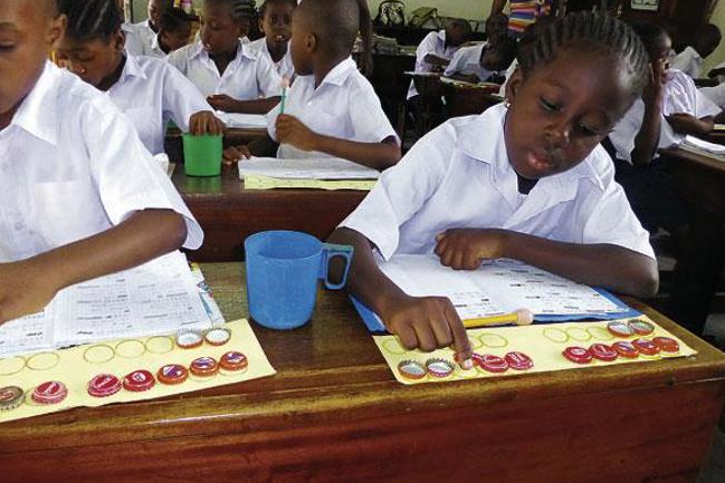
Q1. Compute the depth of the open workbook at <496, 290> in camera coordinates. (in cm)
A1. Around 103cm.

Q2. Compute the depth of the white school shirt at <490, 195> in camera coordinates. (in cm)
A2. Around 125cm.

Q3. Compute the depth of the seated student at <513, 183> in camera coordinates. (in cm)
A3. Around 124cm.

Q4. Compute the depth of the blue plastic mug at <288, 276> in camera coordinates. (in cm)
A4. Around 88cm.

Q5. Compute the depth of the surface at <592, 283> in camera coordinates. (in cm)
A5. Around 109cm.

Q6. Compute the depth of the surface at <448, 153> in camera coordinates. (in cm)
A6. Around 125cm.

